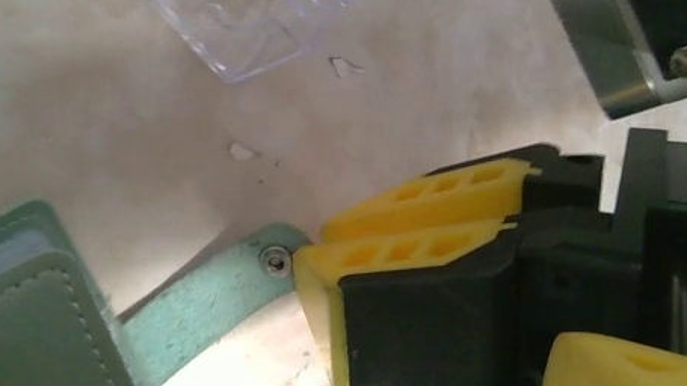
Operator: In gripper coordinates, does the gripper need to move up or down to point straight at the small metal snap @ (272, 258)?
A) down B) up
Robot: A
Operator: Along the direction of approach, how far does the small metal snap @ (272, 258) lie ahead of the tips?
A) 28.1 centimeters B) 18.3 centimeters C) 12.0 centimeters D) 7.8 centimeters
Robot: D
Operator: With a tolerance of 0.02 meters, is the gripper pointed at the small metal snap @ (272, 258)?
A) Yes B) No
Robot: B
